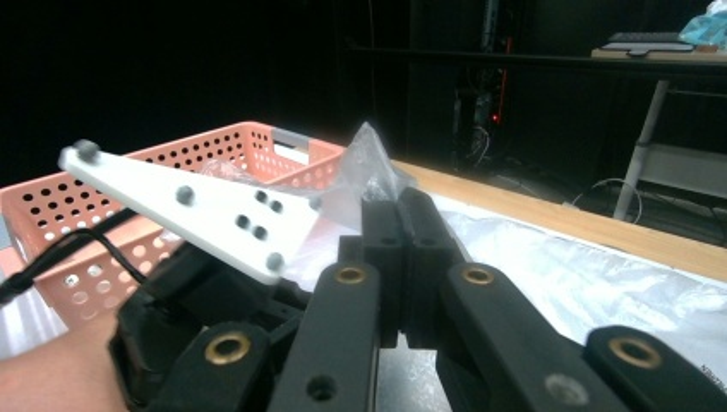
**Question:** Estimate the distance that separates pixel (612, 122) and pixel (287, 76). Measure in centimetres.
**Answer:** 128.5 cm

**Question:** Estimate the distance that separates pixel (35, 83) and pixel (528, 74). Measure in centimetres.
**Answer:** 184.2 cm

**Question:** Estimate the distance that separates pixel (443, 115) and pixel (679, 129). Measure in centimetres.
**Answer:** 85.5 cm

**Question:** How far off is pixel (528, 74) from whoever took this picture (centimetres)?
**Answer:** 179.5 cm

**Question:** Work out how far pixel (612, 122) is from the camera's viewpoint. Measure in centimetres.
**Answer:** 148.2 cm

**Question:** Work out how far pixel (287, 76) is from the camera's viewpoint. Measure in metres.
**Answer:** 1.313 m

